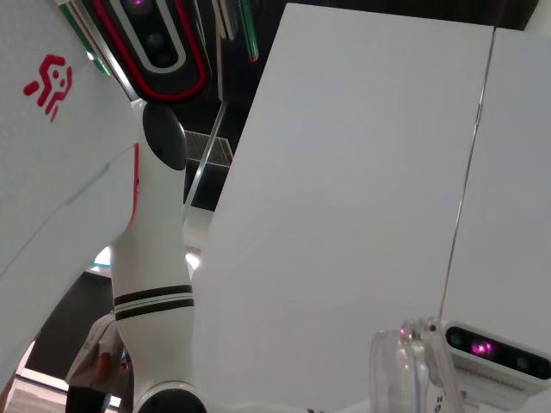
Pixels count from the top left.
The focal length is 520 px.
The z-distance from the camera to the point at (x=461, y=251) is 82.8 centimetres.
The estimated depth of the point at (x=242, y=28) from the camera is 340.2 centimetres.
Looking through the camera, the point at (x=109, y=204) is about 37.1 centimetres away.
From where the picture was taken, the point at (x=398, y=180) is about 87.5 centimetres away.
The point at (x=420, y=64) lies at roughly 92.9 centimetres from the camera.
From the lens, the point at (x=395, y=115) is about 90.9 centimetres away.
